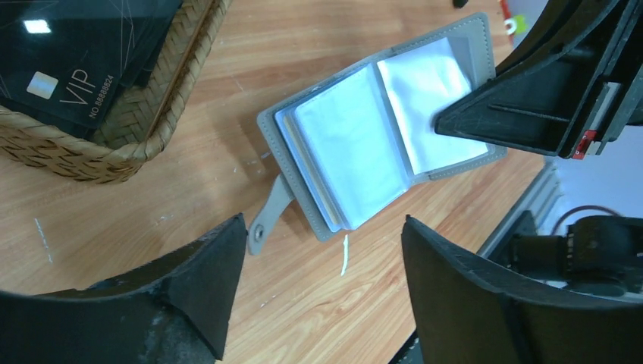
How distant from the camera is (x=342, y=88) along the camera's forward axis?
0.199 m

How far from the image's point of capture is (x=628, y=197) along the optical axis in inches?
24.08

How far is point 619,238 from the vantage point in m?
0.371

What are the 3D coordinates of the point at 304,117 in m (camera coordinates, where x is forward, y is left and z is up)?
(0.191, 0.013, 0.039)

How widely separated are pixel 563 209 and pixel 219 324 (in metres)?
0.759

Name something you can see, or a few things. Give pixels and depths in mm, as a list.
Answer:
- black VIP card [64,72]: 157 mm

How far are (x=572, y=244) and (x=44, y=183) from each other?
512 millimetres

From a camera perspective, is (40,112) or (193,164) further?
(193,164)

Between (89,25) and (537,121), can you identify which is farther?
(537,121)

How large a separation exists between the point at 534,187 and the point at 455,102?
46.5 cm

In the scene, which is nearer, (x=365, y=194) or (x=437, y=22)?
(x=365, y=194)

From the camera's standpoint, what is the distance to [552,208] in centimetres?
62.4

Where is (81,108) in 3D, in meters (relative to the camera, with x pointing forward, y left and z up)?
(0.160, 0.121, 0.038)

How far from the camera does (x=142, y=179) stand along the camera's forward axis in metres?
0.186

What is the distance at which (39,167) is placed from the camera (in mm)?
155

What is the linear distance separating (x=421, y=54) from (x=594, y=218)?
1.164 feet

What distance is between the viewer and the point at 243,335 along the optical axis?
0.695ft

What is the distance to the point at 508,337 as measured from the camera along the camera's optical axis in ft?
0.210
